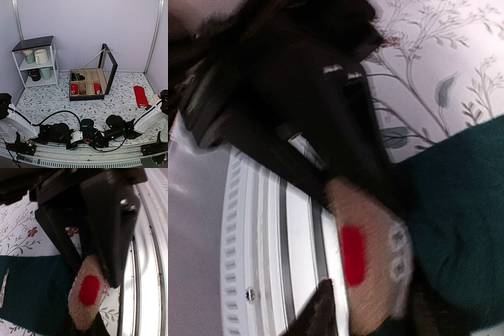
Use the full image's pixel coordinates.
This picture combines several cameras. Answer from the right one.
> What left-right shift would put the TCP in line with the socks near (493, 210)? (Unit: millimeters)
right by 50
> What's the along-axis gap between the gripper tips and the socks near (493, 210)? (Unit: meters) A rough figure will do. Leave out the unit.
0.01
